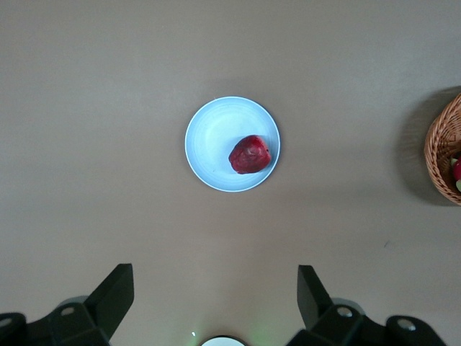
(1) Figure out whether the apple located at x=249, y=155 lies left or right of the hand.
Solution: right
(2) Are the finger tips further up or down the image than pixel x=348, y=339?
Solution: up
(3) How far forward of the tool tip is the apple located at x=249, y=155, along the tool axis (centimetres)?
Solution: about 38.4 cm
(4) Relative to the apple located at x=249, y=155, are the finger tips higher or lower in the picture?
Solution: lower
